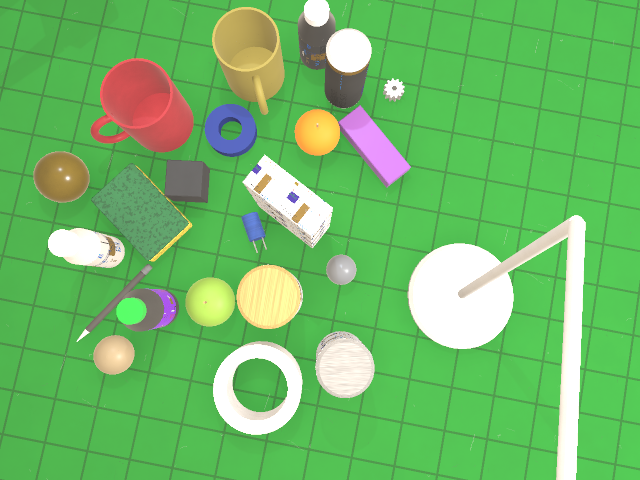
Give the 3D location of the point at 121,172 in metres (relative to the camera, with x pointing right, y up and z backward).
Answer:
(-0.263, 0.089, -0.730)

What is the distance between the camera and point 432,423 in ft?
2.387

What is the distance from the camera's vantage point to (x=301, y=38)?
0.699 m

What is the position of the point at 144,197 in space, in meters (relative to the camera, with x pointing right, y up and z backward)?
(-0.231, 0.056, -0.727)

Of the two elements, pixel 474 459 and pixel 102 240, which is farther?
pixel 474 459

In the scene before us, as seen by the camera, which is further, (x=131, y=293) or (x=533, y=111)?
(x=533, y=111)

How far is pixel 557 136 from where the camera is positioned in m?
0.765

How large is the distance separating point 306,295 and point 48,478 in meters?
0.411

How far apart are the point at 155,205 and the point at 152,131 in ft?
0.341

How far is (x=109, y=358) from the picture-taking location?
0.685 metres

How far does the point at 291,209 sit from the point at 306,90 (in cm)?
26.0

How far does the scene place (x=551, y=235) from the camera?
461 millimetres

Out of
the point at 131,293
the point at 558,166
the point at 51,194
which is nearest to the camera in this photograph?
the point at 131,293

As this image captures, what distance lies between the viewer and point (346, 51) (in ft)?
2.086

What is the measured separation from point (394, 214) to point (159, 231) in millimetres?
315

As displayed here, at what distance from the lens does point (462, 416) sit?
729 mm

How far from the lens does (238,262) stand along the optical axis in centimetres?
74.6
